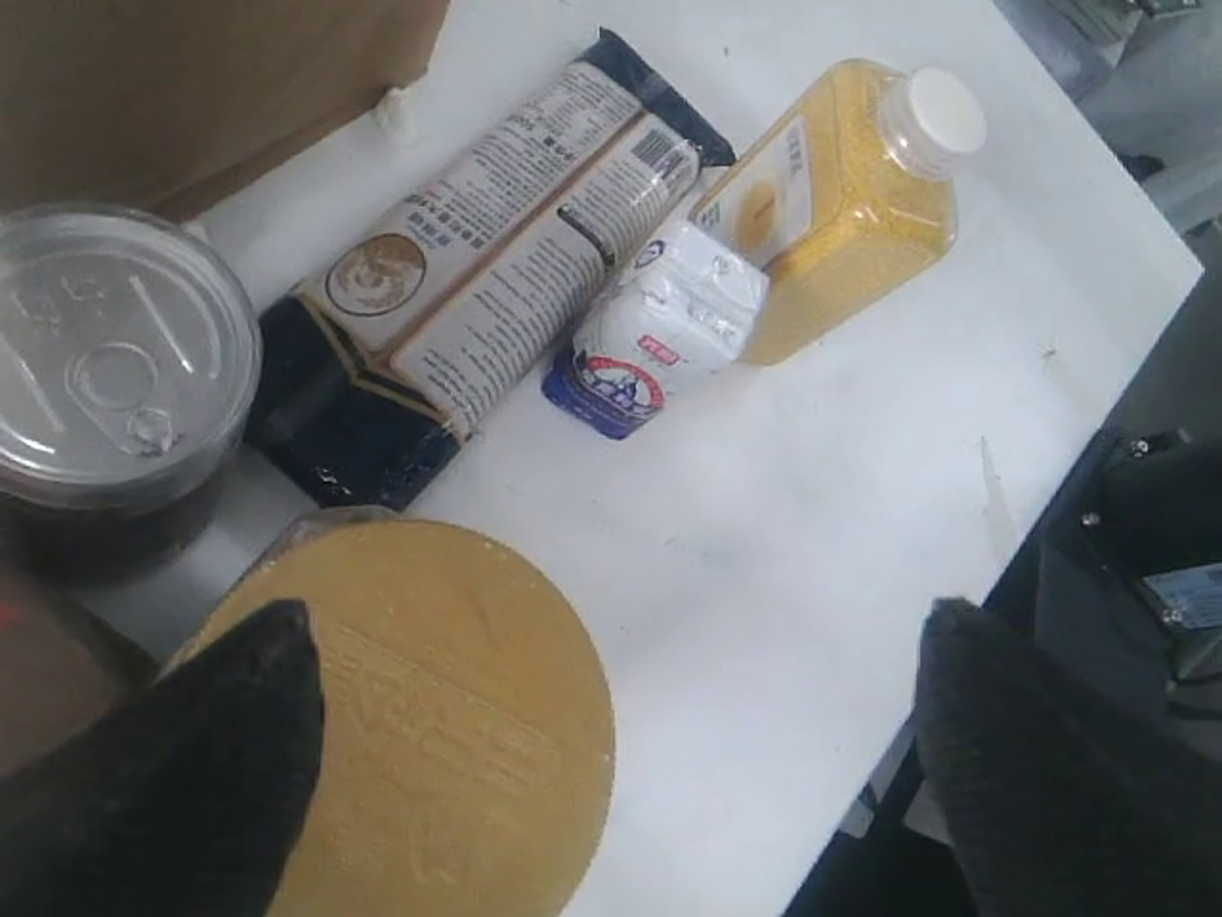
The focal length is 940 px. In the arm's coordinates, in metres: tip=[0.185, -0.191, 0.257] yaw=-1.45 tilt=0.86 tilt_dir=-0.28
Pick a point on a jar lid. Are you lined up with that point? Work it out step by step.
Jar lid: pixel (438, 707)
Spot straight below the gripper: (437, 730)
Offset right in the picture ≈ -0.001 m
Offset up in the picture ≈ 0.004 m
Picture right, in the arm's axes = (cos(yaw), sin(yaw)) = (cos(-1.45), sin(-1.45)) = (0.121, -0.993)
Picture up, in the arm's axes = (-sin(yaw), cos(yaw)) = (0.993, 0.121)
Move = offset right × picture right + offset up × picture up = -0.001 × (0.121, -0.993) + 0.004 × (0.993, 0.121) = (0.004, 0.001) m
New position = tip + move = (0.185, -0.191) + (0.004, 0.001) = (0.189, -0.190) m
Length of the move = √(0.004² + 0.001²) = 0.004 m
Lined up (within 0.02 m)? 0.004 < 0.02, so yes
